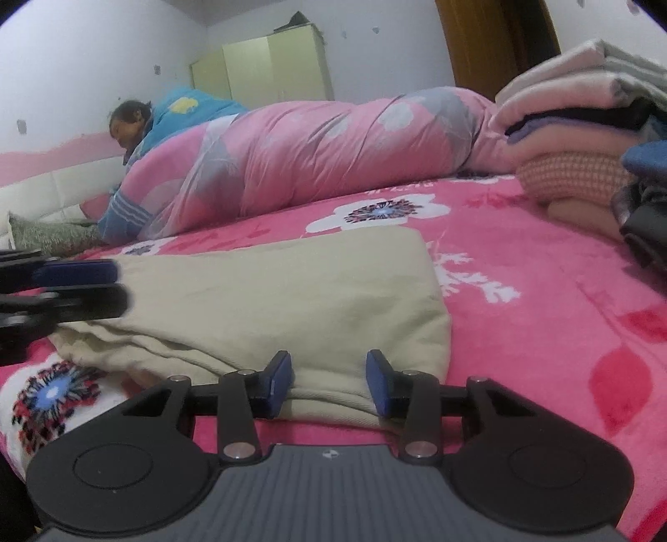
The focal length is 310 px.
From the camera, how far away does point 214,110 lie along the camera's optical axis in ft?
3.051

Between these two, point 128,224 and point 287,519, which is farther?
point 128,224

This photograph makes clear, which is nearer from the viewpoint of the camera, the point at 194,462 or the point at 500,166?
the point at 194,462

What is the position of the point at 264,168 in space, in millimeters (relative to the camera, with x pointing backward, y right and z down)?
(-652, -150, -269)

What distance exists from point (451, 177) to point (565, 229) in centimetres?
49.3

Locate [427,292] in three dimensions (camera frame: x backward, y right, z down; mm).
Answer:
(-171, 54, 3)

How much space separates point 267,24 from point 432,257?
113.35 inches

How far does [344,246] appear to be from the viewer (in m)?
0.251

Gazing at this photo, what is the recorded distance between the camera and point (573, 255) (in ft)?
0.770

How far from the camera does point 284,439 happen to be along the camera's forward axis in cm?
10.9

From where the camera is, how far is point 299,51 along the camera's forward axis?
175.5 cm

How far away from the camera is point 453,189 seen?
0.586m

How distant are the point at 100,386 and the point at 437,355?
21.9 cm

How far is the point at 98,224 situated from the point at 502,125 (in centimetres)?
111.3

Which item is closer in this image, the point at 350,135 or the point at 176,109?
the point at 350,135

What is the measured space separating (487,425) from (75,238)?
117.9 cm

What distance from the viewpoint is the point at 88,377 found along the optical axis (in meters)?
0.180

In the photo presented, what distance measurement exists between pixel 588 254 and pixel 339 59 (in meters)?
2.564

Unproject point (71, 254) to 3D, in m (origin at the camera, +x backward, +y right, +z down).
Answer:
(-0.768, -0.874, -0.112)

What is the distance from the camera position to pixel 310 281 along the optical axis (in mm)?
203

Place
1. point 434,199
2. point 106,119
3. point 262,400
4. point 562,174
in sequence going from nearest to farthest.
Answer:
point 262,400
point 562,174
point 434,199
point 106,119

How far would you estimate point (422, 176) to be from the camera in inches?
28.27

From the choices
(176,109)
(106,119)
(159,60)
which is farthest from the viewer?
(159,60)
